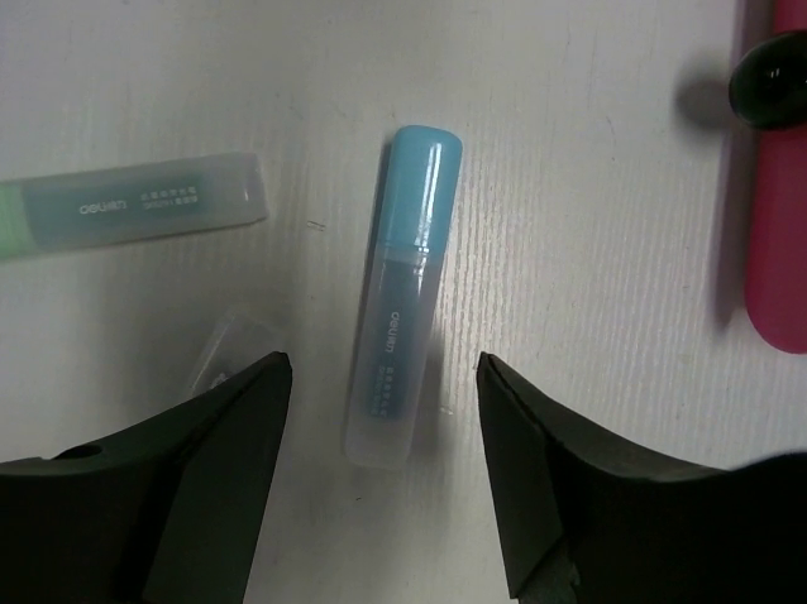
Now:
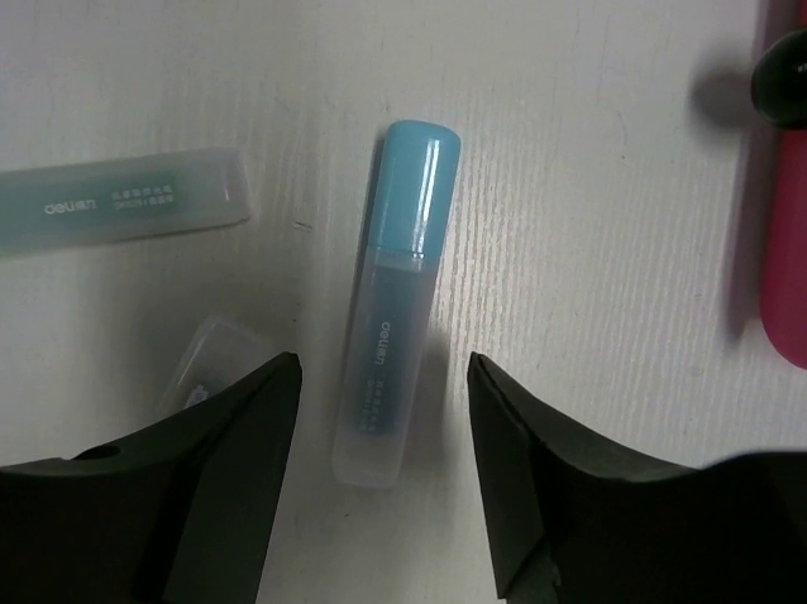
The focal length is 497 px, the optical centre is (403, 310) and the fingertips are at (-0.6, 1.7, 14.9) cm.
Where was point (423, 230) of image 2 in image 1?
[428, 227]
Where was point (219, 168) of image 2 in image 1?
[239, 171]
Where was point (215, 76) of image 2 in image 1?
[234, 87]
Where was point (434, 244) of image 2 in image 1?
[439, 240]
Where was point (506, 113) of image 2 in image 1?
[504, 118]
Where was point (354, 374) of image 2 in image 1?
[366, 361]
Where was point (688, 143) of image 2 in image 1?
[674, 145]
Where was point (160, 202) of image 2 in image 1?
[185, 202]
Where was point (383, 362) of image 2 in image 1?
[392, 350]
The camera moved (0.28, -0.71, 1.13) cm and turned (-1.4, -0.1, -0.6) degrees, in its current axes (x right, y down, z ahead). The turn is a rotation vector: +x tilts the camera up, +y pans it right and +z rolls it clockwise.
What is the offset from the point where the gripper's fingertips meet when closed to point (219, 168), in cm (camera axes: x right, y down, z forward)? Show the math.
Match in image 1: (239, 171)
Lens distortion: small
Corrected for the turn = (239, 171) rotated by (1.4, 0.1, 0.6) degrees = (240, 156)
Shift in x = 240 - 219 = 21 px
Pixels from centre = 240 - 403 = -163 px
Depth = (focal length * move right - pixels from centre * move ahead) / shift = (497 * 0.28 - (-163) * 1.13) / 21 = (139.16 - (-184.19)) / 21 = 323.35 / 21 = 15.4 cm
Right of the camera = (x - centre x) * depth / focal length = (219 - 403) * 15.4 / 497 = -5.7 cm
Down from the camera = (y - centre y) * depth / focal length = (168 - 310) * 15.4 / 497 = -4.4 cm
From the fingertips = (right, down, depth) - fingertips = (-5.7, -4.4, 15.4) - (-0.6, 1.7, 14.9) = (-5.1, -6.1, 0.5) cm
Would closing now pinch that exact spot? no
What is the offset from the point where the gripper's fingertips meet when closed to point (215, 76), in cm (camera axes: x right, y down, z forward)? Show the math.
Match in image 1: (234, 87)
Lens distortion: small
Corrected for the turn = (234, 87) rotated by (1.4, 0.1, 0.6) degrees = (235, 71)
Shift in x = 235 - 215 = 20 px
Pixels from centre = 235 - 403 = -168 px
Depth = (focal length * move right - pixels from centre * move ahead) / shift = (497 * 0.28 - (-168) * 1.13) / 20 = (139.16 - (-189.84)) / 20 = 329 / 20 = 16.4 cm
Right of the camera = (x - centre x) * depth / focal length = (215 - 403) * 16.4 / 497 = -6.2 cm
Down from the camera = (y - centre y) * depth / focal length = (76 - 310) * 16.4 / 497 = -7.7 cm
From the fingertips = (right, down, depth) - fingertips = (-6.2, -7.7, 16.4) - (-0.6, 1.7, 14.9) = (-5.6, -9.4, 1.5) cm
Would closing now pinch that exact spot? no
